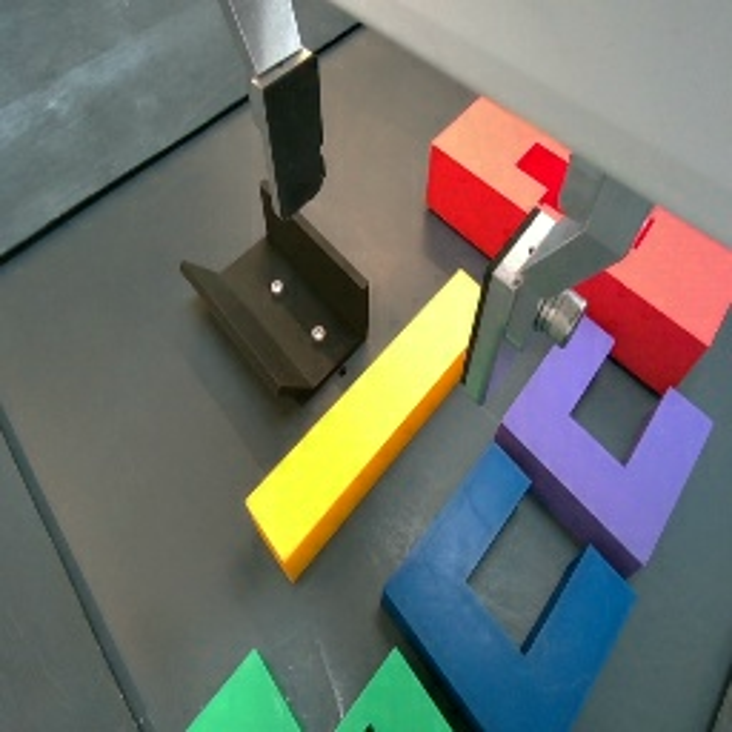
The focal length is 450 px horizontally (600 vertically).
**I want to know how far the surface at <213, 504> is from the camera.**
Around 29.7 cm.

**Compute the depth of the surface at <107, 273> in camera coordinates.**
The depth is 38.6 cm.

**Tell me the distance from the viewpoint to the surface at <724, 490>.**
That's 30.0 cm.

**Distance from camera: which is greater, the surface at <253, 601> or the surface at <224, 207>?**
The surface at <224, 207> is further.

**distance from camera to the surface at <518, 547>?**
The surface at <518, 547> sits about 28.4 cm away.

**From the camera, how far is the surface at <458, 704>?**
Approximately 23.6 cm.

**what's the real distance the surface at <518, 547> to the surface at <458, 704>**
About 8.4 cm apart.

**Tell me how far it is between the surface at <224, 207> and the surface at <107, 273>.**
I get 11.1 cm.

